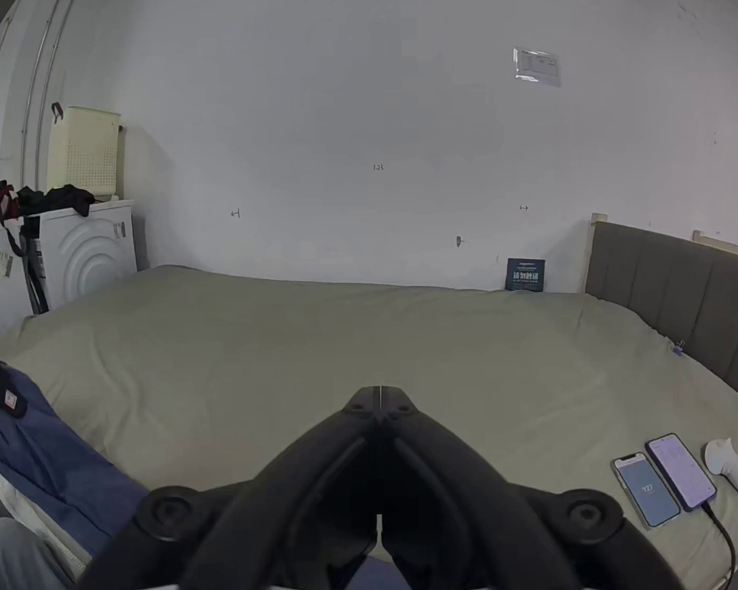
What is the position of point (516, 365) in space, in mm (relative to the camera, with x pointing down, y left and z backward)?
(163, -320, -602)

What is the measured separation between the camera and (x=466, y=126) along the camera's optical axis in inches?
39.94

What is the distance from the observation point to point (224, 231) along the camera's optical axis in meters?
1.270

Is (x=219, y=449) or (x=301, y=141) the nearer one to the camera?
(x=219, y=449)

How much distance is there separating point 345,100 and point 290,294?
0.797 meters

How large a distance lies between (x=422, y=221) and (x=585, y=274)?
76.3 cm

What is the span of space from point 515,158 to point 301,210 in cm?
91.4

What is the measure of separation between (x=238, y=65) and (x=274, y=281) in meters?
1.013

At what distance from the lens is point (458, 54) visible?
0.913 m

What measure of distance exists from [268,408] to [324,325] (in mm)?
346

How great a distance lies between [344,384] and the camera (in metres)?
0.563

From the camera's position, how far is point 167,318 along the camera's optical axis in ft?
2.472

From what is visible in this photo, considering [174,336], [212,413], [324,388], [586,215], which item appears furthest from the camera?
[586,215]

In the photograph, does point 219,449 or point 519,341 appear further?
point 519,341

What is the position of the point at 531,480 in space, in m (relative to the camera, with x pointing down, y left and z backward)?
(0.270, -0.222, -0.334)

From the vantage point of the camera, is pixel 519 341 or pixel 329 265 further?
pixel 329 265

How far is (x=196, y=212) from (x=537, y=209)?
154.8 centimetres

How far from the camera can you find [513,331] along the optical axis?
756 mm

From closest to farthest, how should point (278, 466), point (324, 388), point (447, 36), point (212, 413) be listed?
point (278, 466), point (212, 413), point (324, 388), point (447, 36)

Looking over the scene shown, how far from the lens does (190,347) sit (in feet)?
2.074

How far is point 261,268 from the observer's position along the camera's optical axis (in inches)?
51.25

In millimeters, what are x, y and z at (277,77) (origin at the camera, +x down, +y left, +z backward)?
(-917, 411, -1026)

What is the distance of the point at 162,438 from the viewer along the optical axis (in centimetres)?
37.1
